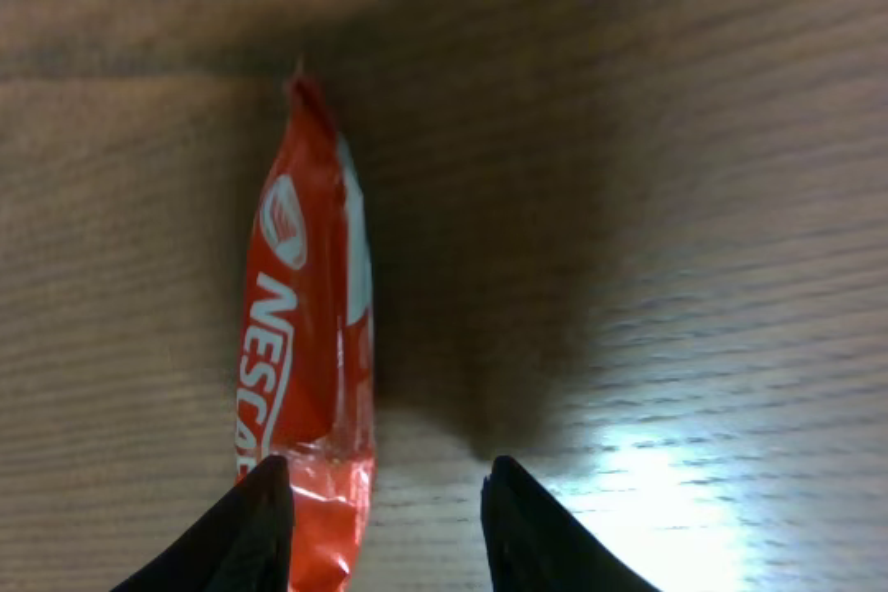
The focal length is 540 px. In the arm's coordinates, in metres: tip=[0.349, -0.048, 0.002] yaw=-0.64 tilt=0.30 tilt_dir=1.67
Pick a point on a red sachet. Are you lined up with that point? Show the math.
Red sachet: at (305, 331)
Spot straight below the gripper: (377, 485)
Gap right in the picture: about -0.011 m
Gap up in the picture: about 0.029 m
Picture right, in the arm's axes = (cos(yaw), sin(yaw)) = (cos(-0.64), sin(-0.64)) = (0.802, -0.597)
Picture up, in the arm's axes = (-sin(yaw), cos(yaw)) = (0.597, 0.802)
Move = gap right * picture right + gap up * picture up = -0.011 * (0.802, -0.597) + 0.029 * (0.597, 0.802) = (0.008, 0.030) m
New position = tip + move = (0.349, -0.048) + (0.008, 0.030) = (0.357, -0.018) m
Length of the move = sqrt(0.008^2 + 0.030^2) = 0.031 m
Lined up (within 0.02 m)? 0.031 >= 0.02, so no
